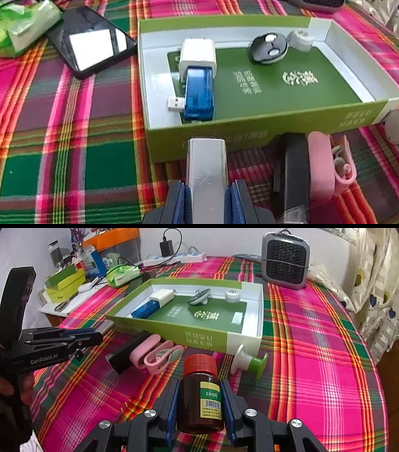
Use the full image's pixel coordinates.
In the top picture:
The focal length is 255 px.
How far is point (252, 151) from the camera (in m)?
0.182
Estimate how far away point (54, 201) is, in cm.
14.2
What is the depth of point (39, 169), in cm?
15.7
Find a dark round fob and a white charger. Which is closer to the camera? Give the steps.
Dark round fob: at (268, 48), depth ≈ 24.4 cm
White charger: at (198, 56), depth ≈ 21.7 cm
Compare the depths: 21.7 < 24.4
Answer: white charger
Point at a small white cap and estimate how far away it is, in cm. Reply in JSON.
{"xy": [301, 40], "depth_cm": 26.5}
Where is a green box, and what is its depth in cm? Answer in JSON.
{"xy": [247, 130], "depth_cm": 16.2}
